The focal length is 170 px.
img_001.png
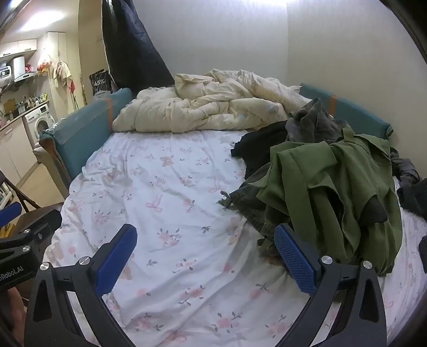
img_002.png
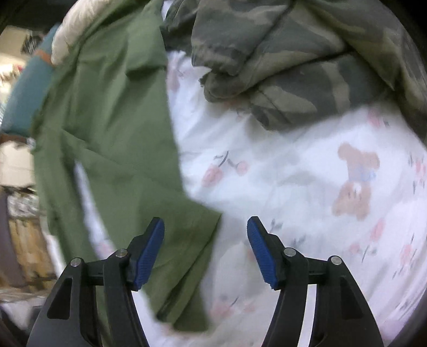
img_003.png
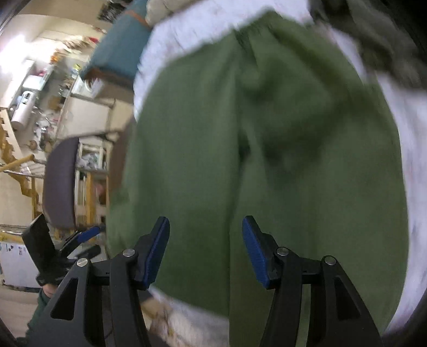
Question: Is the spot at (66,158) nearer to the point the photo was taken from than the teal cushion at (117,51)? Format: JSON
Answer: {"result": false}

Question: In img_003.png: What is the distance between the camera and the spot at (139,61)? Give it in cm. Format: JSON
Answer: {"result_cm": 46.6}

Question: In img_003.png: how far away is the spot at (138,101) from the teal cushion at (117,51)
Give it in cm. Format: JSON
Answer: {"result_cm": 24.9}

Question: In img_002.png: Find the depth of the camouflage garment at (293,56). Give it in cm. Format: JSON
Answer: {"result_cm": 9.8}

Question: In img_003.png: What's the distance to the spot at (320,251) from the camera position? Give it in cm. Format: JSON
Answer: {"result_cm": 13.9}

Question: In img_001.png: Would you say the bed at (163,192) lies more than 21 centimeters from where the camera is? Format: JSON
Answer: {"result": true}

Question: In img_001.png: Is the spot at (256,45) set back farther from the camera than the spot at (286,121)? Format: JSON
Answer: {"result": true}

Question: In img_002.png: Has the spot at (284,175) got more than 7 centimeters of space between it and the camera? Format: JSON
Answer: {"result": true}

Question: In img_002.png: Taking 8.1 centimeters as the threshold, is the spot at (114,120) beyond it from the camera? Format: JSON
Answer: {"result": true}

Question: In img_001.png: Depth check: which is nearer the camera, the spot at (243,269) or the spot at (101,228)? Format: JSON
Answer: {"result": "spot at (243,269)"}

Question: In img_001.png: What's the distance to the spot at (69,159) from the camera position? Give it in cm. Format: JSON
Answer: {"result_cm": 38.8}

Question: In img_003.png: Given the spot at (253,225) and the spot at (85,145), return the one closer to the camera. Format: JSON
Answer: {"result": "spot at (253,225)"}

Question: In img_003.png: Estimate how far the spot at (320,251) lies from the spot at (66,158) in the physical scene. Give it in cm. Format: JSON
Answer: {"result_cm": 88.6}

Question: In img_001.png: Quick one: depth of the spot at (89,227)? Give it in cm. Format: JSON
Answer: {"result_cm": 30.8}

